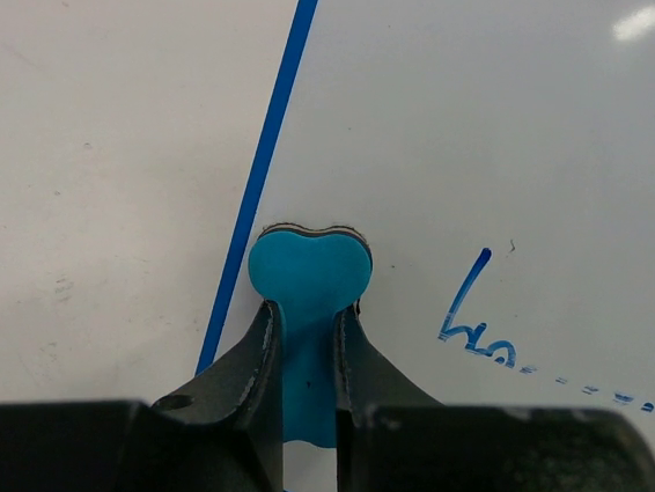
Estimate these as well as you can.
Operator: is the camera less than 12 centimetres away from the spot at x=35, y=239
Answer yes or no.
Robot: no
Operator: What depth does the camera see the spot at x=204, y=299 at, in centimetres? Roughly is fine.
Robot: 25 centimetres.
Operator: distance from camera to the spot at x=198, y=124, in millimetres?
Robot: It's about 328 millimetres away.
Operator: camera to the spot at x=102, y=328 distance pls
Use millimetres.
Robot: Depth: 211 millimetres.
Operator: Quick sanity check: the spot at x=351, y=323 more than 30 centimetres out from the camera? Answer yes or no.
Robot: no
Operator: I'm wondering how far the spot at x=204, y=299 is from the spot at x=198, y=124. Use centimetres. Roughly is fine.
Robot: Straight line: 14 centimetres.
